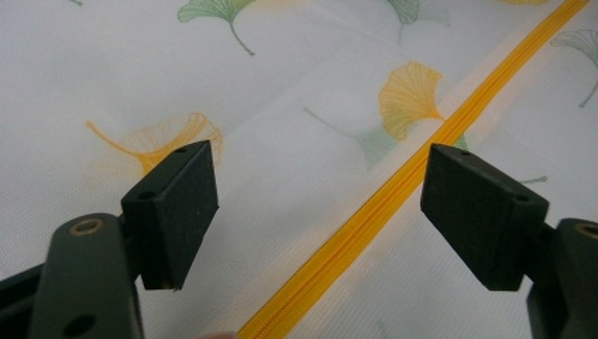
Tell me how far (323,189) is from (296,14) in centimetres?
11.2

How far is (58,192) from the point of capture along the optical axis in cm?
11.9

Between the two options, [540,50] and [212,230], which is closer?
[212,230]

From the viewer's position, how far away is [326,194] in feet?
0.43

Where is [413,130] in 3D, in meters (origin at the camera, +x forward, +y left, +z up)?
(0.154, -0.058, 0.020)

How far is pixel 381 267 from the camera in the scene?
0.398 ft

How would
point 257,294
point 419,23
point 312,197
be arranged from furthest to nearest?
point 419,23, point 312,197, point 257,294

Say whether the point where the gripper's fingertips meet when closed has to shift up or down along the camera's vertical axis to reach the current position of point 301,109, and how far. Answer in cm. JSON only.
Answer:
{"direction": "up", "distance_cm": 2.5}

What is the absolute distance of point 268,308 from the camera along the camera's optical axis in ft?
0.36

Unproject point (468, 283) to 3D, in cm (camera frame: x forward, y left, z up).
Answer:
(12.3, -6.9, -4.6)

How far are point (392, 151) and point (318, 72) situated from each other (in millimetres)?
58

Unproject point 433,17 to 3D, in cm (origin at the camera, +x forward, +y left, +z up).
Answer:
(19.6, -8.7, 9.8)

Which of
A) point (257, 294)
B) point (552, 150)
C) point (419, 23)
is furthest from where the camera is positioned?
point (419, 23)

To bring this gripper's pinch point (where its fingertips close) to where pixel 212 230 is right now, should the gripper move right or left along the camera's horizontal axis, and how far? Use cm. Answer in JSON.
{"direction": "left", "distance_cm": 3.9}

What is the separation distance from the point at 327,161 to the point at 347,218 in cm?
2.7

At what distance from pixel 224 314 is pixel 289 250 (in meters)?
0.03

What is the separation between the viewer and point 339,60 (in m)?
0.17

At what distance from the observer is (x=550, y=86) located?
0.18 m

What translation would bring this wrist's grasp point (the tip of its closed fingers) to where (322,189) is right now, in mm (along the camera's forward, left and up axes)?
(25, -5, -13)

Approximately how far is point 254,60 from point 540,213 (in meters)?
0.14

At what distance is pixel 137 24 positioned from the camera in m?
0.16

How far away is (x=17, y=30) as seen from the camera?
0.15 m

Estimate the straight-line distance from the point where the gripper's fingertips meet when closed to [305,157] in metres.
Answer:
0.03

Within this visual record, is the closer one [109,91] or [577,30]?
[109,91]

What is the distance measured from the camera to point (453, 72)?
17.6 cm

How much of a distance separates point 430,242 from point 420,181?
0.03 m
